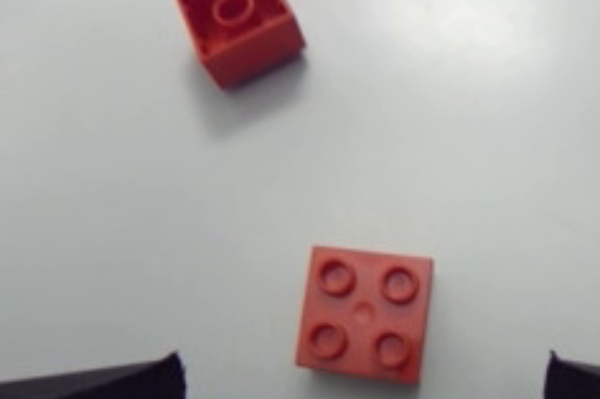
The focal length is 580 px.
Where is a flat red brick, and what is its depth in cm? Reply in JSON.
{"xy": [364, 313], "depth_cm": 14.3}
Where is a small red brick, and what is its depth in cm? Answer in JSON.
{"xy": [240, 19], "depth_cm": 16.8}
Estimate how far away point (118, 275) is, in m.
0.175
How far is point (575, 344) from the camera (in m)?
0.151
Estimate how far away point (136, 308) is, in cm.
17.1
